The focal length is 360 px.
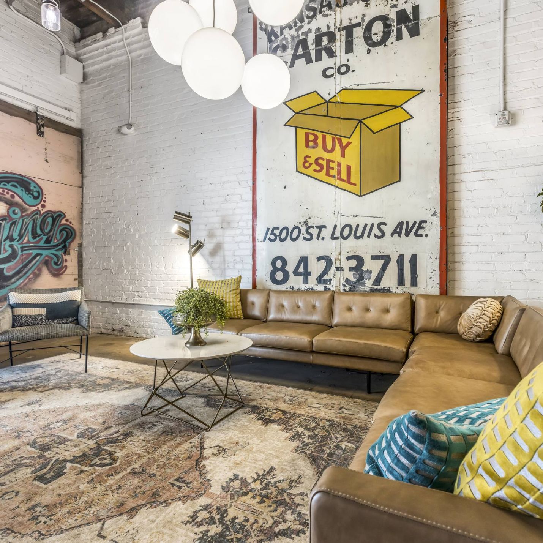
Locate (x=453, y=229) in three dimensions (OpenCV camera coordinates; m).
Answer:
(1.75, -0.41, 3.46)

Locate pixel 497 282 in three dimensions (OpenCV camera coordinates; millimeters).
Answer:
(2072, 103, 3309)

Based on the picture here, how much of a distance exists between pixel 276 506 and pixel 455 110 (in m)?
3.62

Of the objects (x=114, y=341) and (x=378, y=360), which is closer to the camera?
(x=378, y=360)

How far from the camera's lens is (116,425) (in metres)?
2.30

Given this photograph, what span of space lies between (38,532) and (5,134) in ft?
16.6

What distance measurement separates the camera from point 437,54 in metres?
3.47

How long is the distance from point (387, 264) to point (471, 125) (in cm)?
150

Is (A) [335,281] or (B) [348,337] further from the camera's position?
(A) [335,281]

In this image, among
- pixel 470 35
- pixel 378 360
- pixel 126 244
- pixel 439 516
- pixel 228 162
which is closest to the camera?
pixel 439 516

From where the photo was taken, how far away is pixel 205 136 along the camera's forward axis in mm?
4676

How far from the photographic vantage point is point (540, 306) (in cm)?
313

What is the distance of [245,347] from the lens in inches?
98.9

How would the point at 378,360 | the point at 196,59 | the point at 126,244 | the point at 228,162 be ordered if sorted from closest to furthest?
the point at 196,59, the point at 378,360, the point at 228,162, the point at 126,244

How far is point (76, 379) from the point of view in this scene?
3.23 metres

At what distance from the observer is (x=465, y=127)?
134 inches

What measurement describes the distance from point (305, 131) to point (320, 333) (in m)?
2.28

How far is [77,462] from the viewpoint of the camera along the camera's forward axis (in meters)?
1.88

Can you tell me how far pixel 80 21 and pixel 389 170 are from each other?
5280mm

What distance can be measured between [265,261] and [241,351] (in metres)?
1.93

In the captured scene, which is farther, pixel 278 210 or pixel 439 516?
pixel 278 210

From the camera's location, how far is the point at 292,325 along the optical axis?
3.48 m

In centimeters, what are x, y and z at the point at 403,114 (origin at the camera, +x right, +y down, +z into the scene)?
(132, -158, 361)
